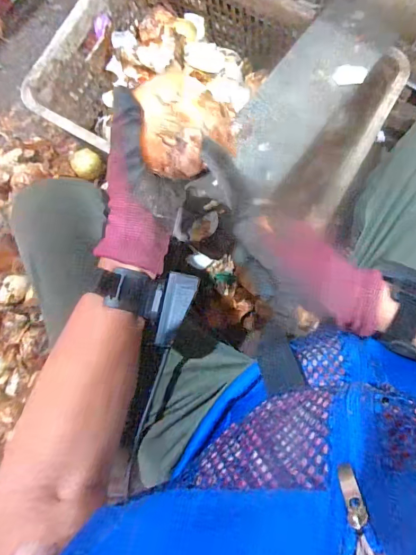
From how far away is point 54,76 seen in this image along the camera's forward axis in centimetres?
57.3

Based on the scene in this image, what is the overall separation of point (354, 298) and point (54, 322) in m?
0.28

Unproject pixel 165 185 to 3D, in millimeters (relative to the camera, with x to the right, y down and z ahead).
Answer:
(-41, -95, 352)

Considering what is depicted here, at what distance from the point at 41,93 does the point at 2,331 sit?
45.0 cm

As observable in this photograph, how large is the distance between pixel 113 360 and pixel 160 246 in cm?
10.9

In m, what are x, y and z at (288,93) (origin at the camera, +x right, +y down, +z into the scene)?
(0.117, -0.270, 0.477)

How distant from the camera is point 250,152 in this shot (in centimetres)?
48.2

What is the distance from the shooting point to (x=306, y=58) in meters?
0.47

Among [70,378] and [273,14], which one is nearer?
[70,378]

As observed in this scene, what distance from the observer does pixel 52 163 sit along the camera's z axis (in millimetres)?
813

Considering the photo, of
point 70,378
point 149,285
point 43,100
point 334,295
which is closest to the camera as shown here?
point 334,295

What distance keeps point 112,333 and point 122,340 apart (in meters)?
0.01

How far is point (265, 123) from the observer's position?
0.48m

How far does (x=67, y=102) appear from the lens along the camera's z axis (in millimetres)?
637

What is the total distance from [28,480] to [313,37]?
0.58 m

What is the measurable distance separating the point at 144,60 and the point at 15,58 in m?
0.56

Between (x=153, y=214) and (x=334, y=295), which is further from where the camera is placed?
(x=153, y=214)

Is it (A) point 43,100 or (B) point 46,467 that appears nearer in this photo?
(B) point 46,467

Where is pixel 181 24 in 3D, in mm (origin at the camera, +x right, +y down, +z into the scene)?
(-47, -446, 569)

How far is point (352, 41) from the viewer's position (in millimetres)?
451

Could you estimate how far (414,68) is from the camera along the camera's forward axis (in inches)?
22.33

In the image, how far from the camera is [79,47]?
1.898 feet

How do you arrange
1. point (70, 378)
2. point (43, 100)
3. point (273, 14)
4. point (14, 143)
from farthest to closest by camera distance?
point (14, 143) → point (43, 100) → point (273, 14) → point (70, 378)
